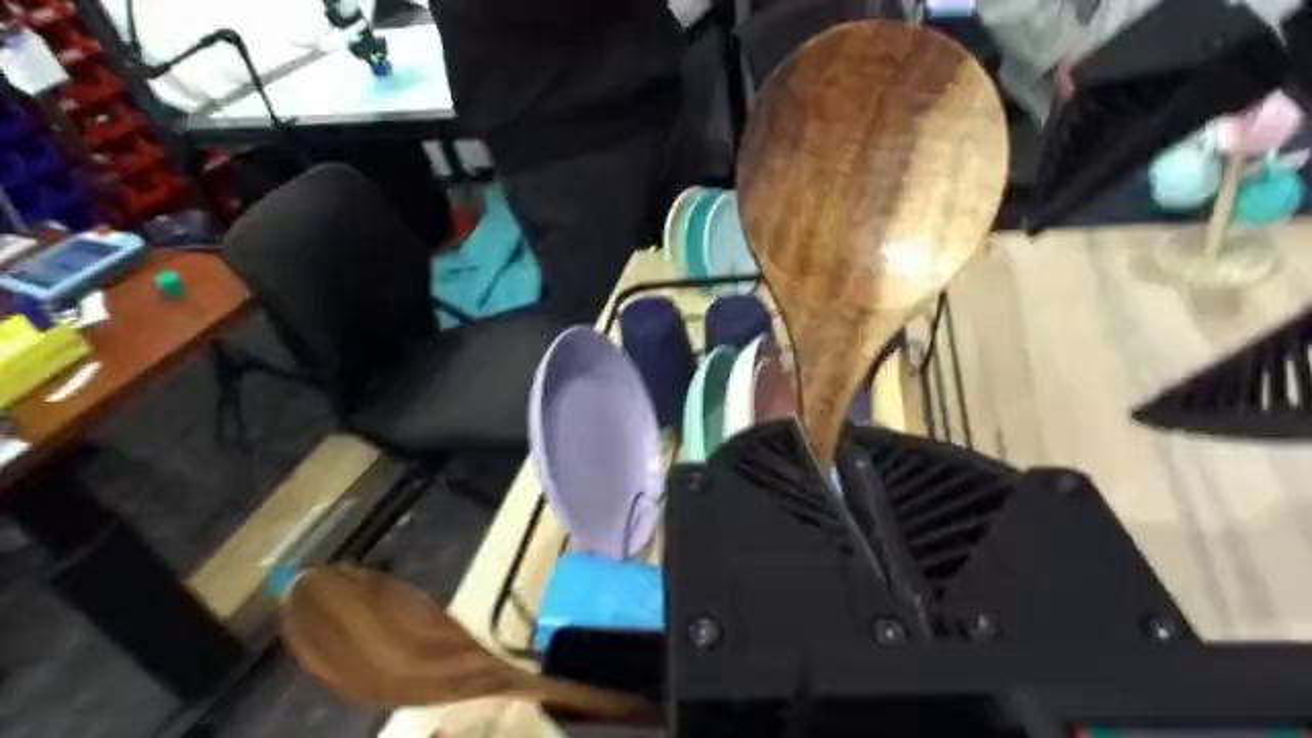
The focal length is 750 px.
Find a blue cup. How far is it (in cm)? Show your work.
Position in the image: (652, 337)
Edges: (639, 371), (690, 347)
Size in the image = √((690 − 639)² + (371 − 347)²) = 56 px
True size ≈ 4.8 cm
Distance = focal length × true size / size in the image = 750 × 4.8 / 56 = 64.3 cm
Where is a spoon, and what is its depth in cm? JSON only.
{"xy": [872, 156], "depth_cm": 19.6}
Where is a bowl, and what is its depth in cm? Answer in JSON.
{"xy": [595, 431], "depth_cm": 58.6}
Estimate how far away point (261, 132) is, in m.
2.03
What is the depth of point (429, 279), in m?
1.75
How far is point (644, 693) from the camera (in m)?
0.42
